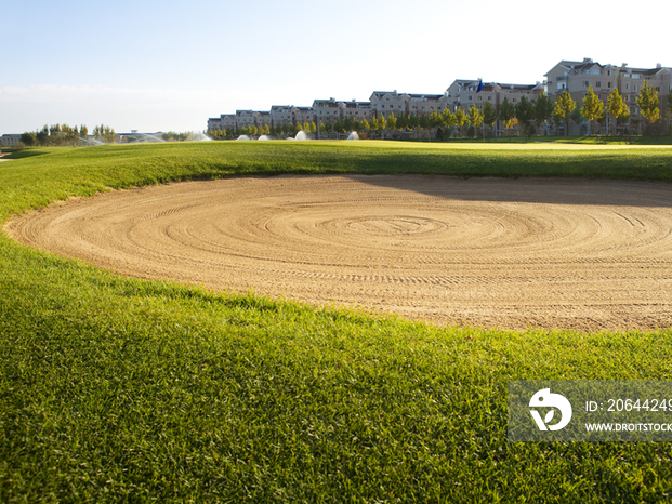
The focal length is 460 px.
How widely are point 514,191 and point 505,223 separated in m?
4.79

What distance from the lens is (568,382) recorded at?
3.77 meters

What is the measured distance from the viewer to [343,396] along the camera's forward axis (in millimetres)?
3535

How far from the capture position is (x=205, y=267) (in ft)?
26.0

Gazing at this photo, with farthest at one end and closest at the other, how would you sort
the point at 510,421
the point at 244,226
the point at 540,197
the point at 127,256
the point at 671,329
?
the point at 540,197 → the point at 244,226 → the point at 127,256 → the point at 671,329 → the point at 510,421

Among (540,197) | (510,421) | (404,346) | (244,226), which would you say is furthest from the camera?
(540,197)

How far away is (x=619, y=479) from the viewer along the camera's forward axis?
2.85m

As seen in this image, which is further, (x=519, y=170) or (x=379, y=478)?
(x=519, y=170)

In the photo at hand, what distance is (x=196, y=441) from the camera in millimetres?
3095

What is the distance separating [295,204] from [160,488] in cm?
1182

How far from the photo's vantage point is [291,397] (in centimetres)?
352

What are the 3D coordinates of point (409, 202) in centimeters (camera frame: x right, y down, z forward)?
(227, -152, 1432)

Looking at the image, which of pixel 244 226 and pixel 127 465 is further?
pixel 244 226

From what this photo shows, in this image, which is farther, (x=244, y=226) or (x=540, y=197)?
(x=540, y=197)

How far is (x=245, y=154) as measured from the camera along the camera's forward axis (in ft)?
73.2

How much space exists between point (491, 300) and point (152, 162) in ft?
54.5

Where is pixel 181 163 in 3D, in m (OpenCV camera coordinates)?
(-6.42, -3.66, 19.29)

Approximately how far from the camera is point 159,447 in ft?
9.99

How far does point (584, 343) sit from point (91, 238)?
31.4 feet

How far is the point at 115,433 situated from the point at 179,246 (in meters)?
6.66

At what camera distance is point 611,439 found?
10.4 ft

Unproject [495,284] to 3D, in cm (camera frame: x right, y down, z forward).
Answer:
(244, 50, 711)

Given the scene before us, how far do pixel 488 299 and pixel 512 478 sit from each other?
392 centimetres
